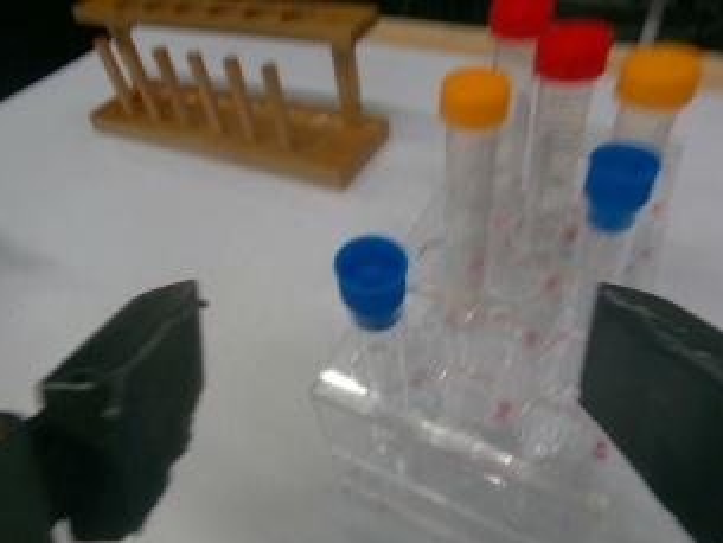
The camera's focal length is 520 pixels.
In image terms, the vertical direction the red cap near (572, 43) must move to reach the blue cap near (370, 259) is down.
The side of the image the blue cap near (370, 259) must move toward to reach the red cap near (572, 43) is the right.
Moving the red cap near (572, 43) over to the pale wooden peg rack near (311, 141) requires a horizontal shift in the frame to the left.
